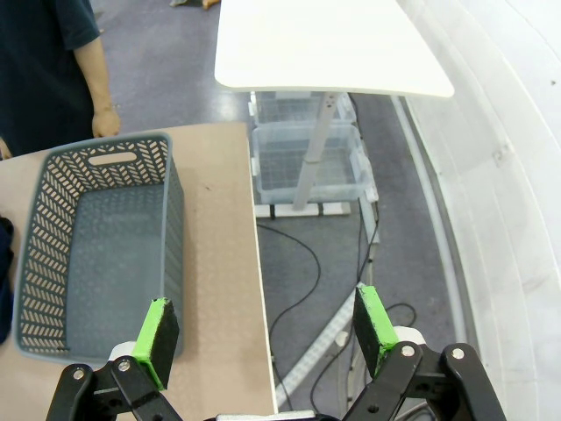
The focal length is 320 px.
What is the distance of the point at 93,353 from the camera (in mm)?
392

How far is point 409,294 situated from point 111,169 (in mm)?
1311

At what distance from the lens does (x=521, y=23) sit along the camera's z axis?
0.74m

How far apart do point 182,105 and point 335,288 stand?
1.30m

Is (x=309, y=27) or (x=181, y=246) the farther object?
(x=309, y=27)

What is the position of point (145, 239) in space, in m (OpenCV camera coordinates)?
(-0.213, 0.032, 0.470)

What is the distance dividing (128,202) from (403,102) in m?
1.81

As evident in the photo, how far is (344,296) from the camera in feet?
4.38

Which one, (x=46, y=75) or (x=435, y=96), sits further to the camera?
(x=435, y=96)

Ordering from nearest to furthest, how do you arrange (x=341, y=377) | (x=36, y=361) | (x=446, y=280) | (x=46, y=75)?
(x=36, y=361) → (x=46, y=75) → (x=341, y=377) → (x=446, y=280)

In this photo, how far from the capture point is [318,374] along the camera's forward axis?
1.20 metres

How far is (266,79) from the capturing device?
0.63 meters

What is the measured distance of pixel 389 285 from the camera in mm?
1363

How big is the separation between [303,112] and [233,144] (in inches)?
50.21

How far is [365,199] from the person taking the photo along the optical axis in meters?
1.51

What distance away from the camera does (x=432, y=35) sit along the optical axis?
4.455 ft

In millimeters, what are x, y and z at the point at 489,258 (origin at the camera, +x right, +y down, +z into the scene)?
(886, 167, 1142)

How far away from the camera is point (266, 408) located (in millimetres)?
382

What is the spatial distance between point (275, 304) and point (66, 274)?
97.3 centimetres

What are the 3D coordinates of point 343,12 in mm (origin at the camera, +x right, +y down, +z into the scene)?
(184, -605, 787)

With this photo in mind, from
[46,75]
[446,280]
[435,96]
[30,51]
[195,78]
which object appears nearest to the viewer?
[30,51]

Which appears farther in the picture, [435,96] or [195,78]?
[195,78]

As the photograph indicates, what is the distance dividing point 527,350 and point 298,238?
1.10 metres
